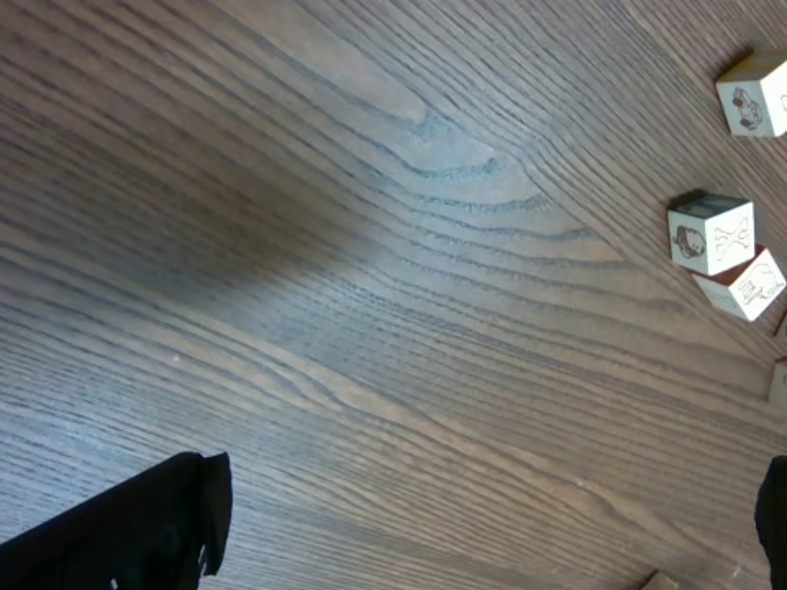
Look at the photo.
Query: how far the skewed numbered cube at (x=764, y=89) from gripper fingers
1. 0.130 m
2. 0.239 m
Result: 2
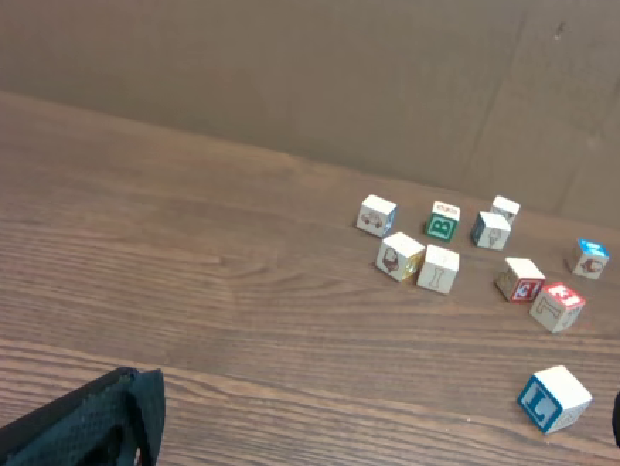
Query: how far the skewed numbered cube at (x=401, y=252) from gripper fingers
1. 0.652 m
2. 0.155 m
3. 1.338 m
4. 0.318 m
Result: 4
